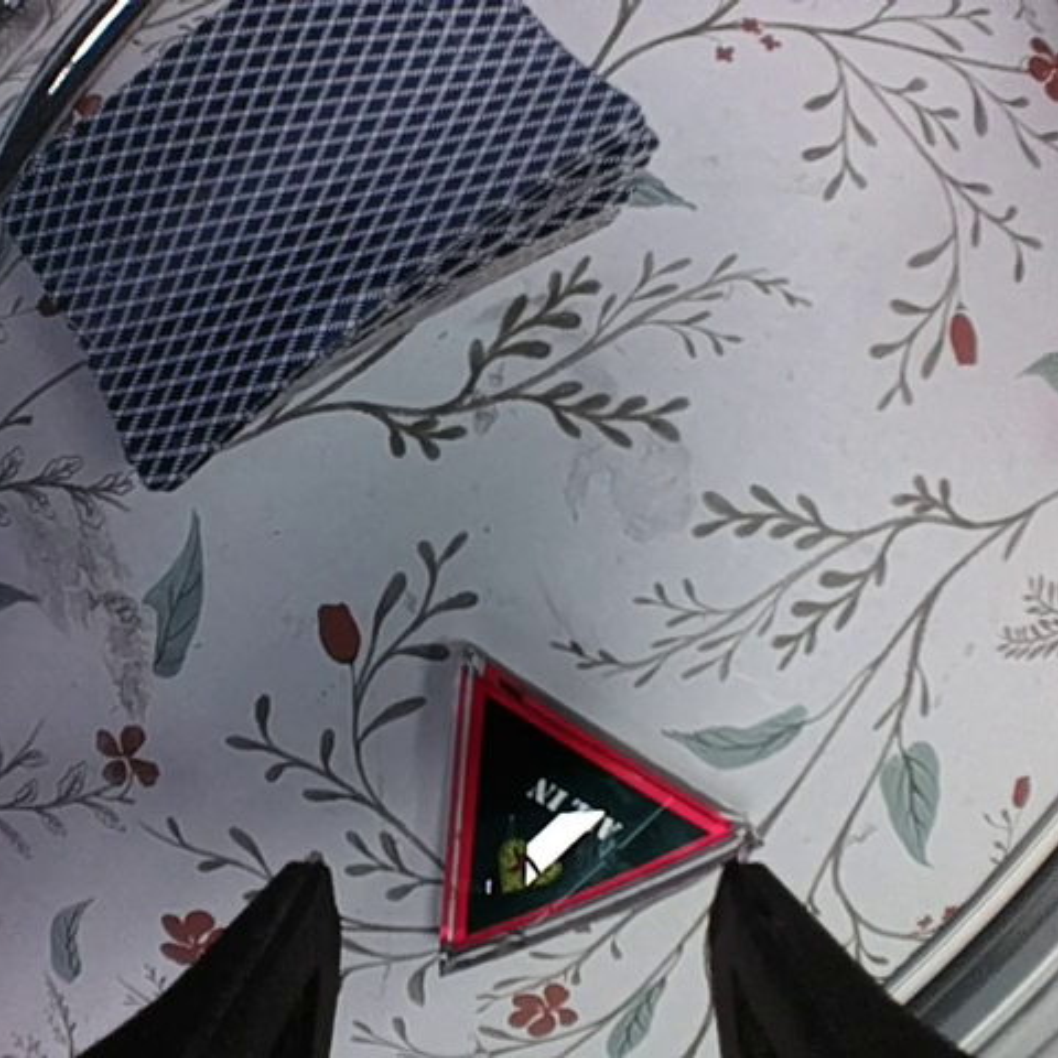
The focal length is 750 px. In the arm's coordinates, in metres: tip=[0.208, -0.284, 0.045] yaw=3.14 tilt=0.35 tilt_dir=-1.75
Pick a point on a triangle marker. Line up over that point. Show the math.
Triangle marker: pixel (563, 821)
Spot straight below the gripper: (513, 784)
Error right in the picture: about 0.009 m
Error up in the picture: about -0.008 m
Picture right, in the arm's axes = (cos(yaw), sin(yaw)) = (cos(3.14), sin(3.14)) = (-1.000, 0.002)
Picture up, in the arm's axes = (-sin(yaw), cos(yaw)) = (-0.002, -1.000)
Move = error right * picture right + error up * picture up = 0.009 * (-1.000, 0.002) + (-0.008) * (-0.002, -1.000) = (-0.009, 0.008) m
Goal = tip + move = (0.208, -0.284) + (-0.009, 0.008) = (0.199, -0.276) m
Distance to move = sqrt((-0.009)^2 + 0.008^2) = 0.012 m
Already lined up (within 0.02 m)? 0.012 < 0.02, so yes
